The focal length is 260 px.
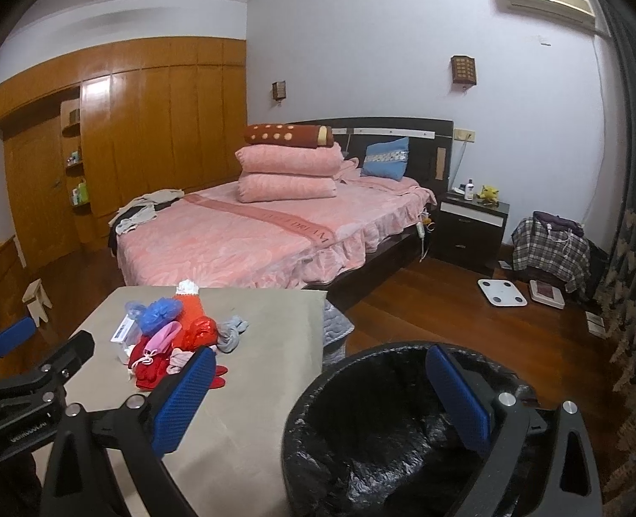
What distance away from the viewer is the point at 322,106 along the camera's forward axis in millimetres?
2449

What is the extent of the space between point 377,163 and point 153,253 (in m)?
1.701

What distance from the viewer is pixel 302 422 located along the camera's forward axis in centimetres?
26.5

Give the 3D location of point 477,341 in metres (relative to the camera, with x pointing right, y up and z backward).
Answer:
(0.756, -0.386, -1.023)

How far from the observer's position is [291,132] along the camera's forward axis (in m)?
1.373

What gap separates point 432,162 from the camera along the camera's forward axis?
1835mm

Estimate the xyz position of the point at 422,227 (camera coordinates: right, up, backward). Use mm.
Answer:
(686, 207, -1622)

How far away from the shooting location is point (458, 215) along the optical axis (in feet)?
5.095

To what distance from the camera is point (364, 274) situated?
4.284ft

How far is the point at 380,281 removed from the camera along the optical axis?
1.486 m

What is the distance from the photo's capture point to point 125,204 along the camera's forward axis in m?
2.437

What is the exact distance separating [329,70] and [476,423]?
295.4cm

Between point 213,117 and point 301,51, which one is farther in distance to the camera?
point 213,117

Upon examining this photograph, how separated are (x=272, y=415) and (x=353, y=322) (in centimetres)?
93.7

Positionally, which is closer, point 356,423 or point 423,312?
point 356,423

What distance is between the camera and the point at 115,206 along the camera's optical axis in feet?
7.663

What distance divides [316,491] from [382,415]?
0.684ft

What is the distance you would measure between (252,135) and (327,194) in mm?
571

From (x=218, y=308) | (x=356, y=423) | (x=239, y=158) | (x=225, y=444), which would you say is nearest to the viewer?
(x=225, y=444)

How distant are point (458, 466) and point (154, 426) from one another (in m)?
0.444

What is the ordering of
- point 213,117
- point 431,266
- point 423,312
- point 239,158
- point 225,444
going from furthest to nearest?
point 213,117
point 431,266
point 239,158
point 423,312
point 225,444

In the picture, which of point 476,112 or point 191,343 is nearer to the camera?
point 191,343

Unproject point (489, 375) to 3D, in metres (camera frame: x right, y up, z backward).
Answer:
(0.262, -0.174, -0.303)
